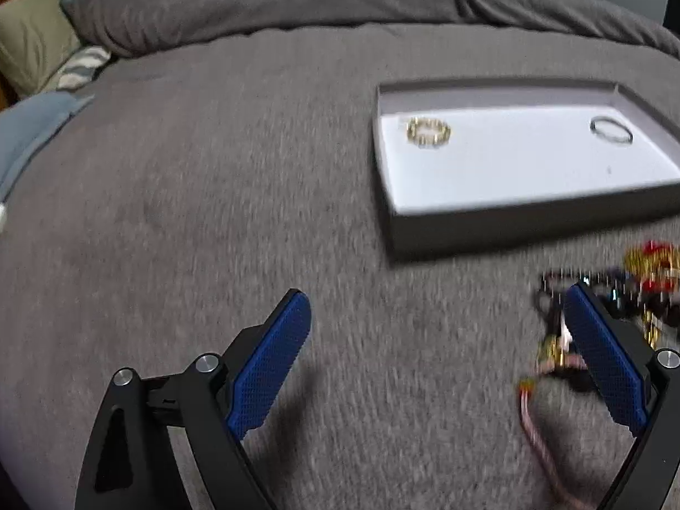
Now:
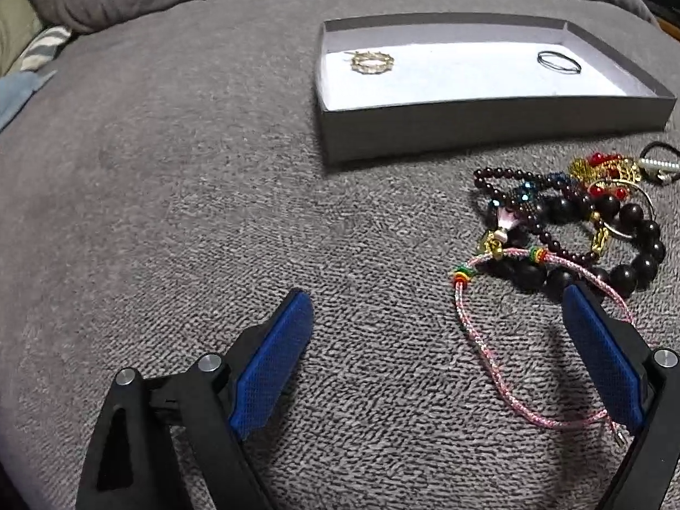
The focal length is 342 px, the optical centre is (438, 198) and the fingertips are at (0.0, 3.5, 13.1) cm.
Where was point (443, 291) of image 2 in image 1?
[509, 398]
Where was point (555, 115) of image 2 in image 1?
[610, 204]
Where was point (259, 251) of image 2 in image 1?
[332, 353]
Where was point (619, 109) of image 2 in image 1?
[670, 194]
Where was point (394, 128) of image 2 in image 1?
[458, 224]
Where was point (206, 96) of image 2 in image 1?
[256, 158]
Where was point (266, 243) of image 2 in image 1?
[337, 343]
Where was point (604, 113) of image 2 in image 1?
[656, 198]
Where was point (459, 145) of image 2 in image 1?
[521, 238]
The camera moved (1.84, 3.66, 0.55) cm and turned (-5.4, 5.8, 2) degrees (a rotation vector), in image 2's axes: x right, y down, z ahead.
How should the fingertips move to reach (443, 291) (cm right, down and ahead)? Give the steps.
Match in image 1: (509, 398)
Lens distortion: too large to triangulate
Depth ≈ 13.4 cm
Right of the camera ≈ 0.2 cm
Down from the camera ≈ 3.8 cm
Offset = (right, down, depth) - fingertips = (0.2, 3.8, 13.4) - (0.0, 3.5, 13.1) = (0.2, 0.3, 0.3) cm
Between the fingers? yes
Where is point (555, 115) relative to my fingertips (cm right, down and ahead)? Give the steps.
Match in image 1: (610, 204)
Lens distortion: too large to triangulate
Depth ≈ 21.3 cm
Right of the camera ≈ 7.7 cm
Down from the camera ≈ -5.5 cm
Offset = (right, down, depth) - fingertips = (7.7, -5.5, 21.3) - (0.0, 3.5, 13.1) = (7.7, -9.0, 8.2) cm
Between the fingers? no
